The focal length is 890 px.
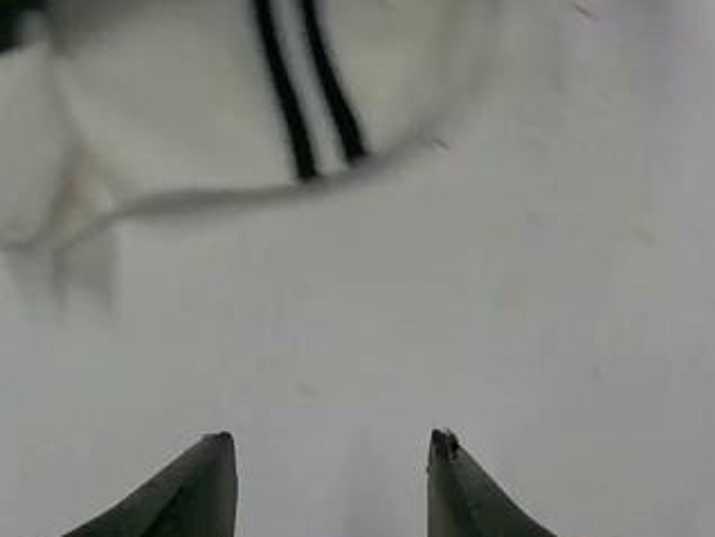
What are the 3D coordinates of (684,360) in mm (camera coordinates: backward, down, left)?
(-242, 26, -91)

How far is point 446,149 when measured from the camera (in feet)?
0.780

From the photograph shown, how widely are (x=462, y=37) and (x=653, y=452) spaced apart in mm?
125

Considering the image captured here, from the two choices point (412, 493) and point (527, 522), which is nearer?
point (527, 522)

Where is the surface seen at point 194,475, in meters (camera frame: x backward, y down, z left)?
(-0.121, 0.029, 0.023)

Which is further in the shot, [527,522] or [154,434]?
[154,434]

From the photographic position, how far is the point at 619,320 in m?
0.241

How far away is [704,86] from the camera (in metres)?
0.240

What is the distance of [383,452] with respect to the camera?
24.0 centimetres

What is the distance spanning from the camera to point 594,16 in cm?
23.8

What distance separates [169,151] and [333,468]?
0.313ft

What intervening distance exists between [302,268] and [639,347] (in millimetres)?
95

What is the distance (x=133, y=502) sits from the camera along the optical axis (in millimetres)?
110

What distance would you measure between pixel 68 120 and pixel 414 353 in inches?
4.32

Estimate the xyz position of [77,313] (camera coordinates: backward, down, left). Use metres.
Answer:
(-0.235, 0.012, 0.075)

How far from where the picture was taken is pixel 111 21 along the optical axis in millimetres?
233

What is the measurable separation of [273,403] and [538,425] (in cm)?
7.3

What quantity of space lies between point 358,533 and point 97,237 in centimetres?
10.7

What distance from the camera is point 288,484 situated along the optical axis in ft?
0.785

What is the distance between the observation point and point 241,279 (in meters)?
0.237
